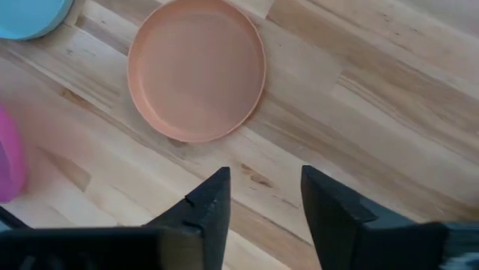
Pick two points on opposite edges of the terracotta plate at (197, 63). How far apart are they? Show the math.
Physical span ~ 18.7 cm
Edge pixels: (128, 70), (265, 70)
Span in pixels = 265 - 128 = 137 px
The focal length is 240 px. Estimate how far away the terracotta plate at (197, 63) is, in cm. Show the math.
Depth = focal length * physical span / span in pixels = 240 * 18.7 / 137 = 32.8 cm
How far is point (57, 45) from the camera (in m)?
0.36
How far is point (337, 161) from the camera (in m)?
0.31
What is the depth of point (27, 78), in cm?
37.5
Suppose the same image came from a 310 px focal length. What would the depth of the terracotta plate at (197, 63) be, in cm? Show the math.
Depth = focal length * physical span / span in pixels = 310 * 18.7 / 137 = 42.3 cm
